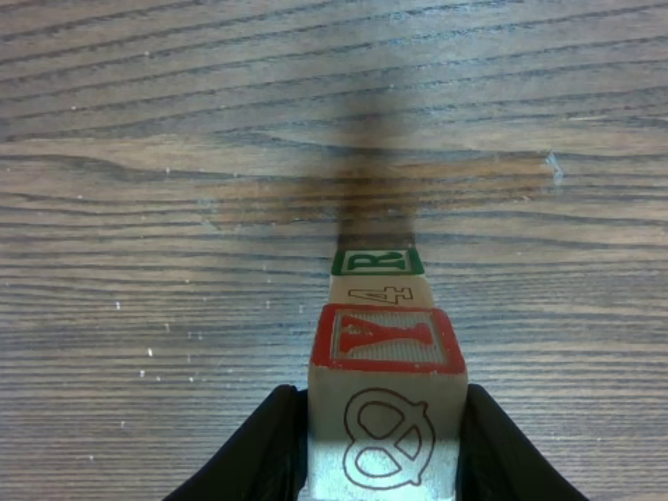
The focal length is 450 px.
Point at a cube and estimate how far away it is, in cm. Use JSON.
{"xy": [386, 376], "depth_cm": 8.6}
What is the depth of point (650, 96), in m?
0.15
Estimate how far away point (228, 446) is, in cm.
6.8
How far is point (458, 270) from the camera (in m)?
0.17
